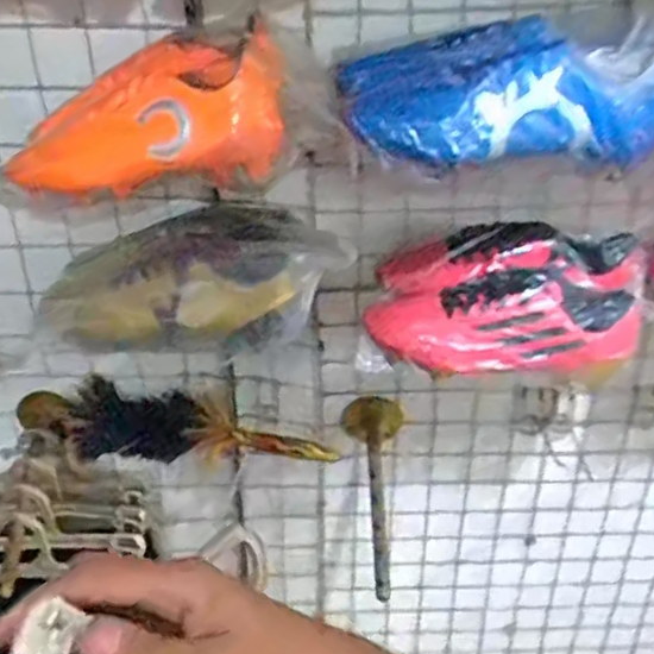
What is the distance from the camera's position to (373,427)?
40.12 inches

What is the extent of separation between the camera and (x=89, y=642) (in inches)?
12.89

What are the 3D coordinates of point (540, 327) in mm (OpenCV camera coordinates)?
(193, 0, 723)

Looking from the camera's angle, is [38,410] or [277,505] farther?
[277,505]

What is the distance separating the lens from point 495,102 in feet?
2.034

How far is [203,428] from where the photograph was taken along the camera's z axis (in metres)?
0.902

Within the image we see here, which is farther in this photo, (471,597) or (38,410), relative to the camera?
(471,597)

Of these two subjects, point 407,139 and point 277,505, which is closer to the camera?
point 407,139

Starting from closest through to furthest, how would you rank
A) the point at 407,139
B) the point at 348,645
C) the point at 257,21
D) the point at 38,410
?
the point at 348,645, the point at 407,139, the point at 257,21, the point at 38,410

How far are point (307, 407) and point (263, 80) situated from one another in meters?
0.473

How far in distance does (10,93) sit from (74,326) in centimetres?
25.8

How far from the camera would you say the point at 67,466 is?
3.067ft

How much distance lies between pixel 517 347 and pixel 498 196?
21.3cm

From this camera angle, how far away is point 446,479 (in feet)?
3.555

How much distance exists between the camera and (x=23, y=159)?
2.144 ft

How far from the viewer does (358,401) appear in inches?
39.35

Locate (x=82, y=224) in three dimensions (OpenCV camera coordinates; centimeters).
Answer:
(-26.7, -11.2, 86.3)

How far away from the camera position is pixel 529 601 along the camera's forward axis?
1.219 meters

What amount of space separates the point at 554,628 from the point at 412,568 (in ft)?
0.879

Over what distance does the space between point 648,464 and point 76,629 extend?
34.92 inches

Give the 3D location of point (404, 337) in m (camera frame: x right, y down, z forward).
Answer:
(0.074, 0.009, 0.754)

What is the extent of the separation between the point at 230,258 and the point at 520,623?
0.830m

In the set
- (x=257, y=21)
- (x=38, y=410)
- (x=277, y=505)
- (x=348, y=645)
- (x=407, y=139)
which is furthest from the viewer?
(x=277, y=505)
